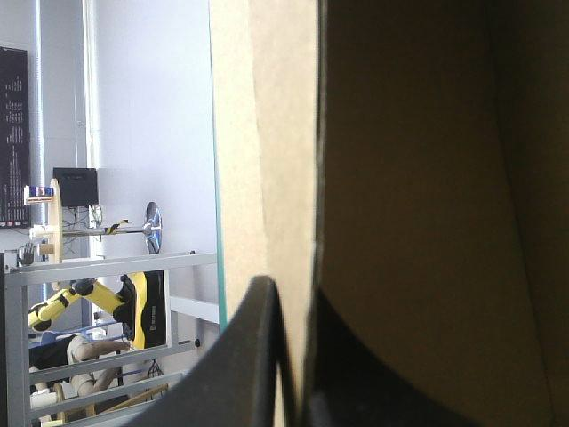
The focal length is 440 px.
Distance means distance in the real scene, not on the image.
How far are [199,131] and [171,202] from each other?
0.593m

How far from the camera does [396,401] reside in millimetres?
63

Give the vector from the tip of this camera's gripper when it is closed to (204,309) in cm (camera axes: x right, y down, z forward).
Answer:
(-41.6, 60.1, 225.2)

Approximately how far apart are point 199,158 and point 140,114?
104.5 cm

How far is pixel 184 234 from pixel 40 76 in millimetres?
2457

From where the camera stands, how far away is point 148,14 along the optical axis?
10.494 feet

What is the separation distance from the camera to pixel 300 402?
78mm

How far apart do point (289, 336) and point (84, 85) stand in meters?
4.691

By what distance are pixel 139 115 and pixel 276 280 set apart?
350.8cm

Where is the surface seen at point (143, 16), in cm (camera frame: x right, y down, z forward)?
(-102.1, -130.4, 329.6)

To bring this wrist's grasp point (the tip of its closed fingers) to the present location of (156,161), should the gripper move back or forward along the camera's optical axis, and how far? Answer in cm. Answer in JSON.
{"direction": "forward", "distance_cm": 297.9}

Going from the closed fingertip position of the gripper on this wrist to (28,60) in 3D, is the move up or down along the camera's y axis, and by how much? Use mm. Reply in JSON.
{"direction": "up", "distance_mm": 1213}

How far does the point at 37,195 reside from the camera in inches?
133.18

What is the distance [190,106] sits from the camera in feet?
8.730

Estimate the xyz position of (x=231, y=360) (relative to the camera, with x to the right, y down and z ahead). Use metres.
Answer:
(-0.009, 0.029, 0.077)

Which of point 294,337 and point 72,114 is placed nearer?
point 294,337

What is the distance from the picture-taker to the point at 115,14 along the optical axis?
3.820m

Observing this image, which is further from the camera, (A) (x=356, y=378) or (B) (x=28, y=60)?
(B) (x=28, y=60)

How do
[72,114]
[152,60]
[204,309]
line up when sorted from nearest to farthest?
1. [204,309]
2. [152,60]
3. [72,114]

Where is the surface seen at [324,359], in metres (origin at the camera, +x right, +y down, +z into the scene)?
(0.008, 0.029, 0.076)

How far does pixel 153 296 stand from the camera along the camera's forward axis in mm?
2568

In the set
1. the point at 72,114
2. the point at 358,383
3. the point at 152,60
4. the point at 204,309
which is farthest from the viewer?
the point at 72,114

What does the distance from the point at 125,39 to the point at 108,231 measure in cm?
156.4

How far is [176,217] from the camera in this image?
2826 millimetres

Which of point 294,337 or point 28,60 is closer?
point 294,337

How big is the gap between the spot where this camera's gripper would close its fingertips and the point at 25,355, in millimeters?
1597

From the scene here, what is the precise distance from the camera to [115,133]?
384.2 cm
